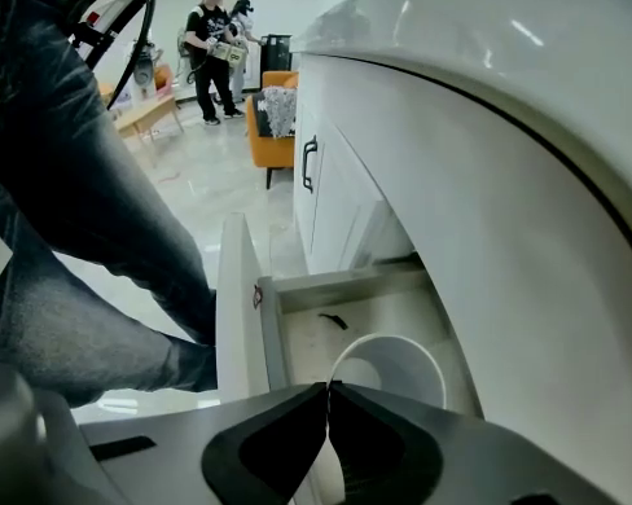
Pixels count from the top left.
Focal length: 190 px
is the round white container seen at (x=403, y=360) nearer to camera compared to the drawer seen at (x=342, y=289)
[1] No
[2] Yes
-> [2] Yes
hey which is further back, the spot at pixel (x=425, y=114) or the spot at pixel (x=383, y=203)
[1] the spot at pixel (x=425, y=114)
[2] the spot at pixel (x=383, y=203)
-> [2] the spot at pixel (x=383, y=203)
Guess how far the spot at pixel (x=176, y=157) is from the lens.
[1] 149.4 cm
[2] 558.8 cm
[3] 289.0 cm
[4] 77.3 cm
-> [1] 149.4 cm
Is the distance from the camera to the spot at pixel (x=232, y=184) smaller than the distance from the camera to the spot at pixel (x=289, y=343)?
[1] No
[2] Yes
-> [1] No
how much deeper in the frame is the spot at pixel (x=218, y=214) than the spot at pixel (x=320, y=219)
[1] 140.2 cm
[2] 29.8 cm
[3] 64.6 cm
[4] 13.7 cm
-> [3] 64.6 cm
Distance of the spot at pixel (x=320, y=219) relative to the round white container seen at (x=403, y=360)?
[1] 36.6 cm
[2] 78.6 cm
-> [1] 36.6 cm
